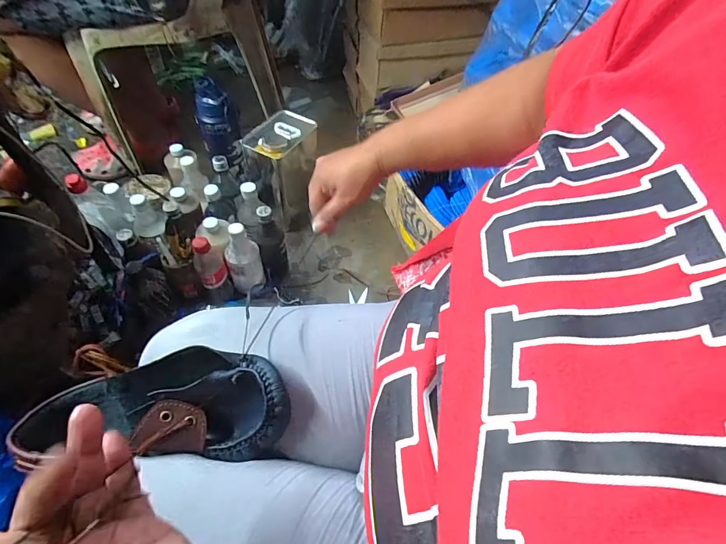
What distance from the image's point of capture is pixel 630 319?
13.6cm

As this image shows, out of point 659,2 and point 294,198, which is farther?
point 294,198

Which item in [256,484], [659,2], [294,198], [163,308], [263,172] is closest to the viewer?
[659,2]

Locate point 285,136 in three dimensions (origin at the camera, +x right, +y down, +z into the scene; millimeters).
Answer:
(-169, -295, 856)

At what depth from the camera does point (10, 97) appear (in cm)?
44.9

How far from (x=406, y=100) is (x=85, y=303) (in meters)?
0.868

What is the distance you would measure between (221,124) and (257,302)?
1.321 ft

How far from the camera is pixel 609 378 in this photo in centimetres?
12.9

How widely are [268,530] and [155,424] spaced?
121 mm

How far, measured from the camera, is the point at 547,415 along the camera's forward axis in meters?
0.132

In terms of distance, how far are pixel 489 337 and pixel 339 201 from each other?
320 mm

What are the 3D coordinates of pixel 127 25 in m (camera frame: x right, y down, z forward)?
(-0.457, -0.478, 0.762)

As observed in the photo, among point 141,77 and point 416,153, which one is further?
point 141,77

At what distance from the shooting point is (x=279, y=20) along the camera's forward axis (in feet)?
3.916

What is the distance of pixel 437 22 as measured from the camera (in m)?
0.936

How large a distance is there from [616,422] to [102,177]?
1.230 meters

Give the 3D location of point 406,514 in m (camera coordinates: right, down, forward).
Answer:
(0.021, 0.117, 0.189)

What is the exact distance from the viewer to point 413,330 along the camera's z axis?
9.51 inches

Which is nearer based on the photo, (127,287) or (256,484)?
(256,484)

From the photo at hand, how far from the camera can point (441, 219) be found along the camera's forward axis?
29.64 inches

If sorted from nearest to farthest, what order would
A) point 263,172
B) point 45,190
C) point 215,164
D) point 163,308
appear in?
point 45,190 < point 163,308 < point 215,164 < point 263,172

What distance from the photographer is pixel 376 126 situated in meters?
1.034

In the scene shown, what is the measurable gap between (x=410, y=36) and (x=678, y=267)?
985 millimetres
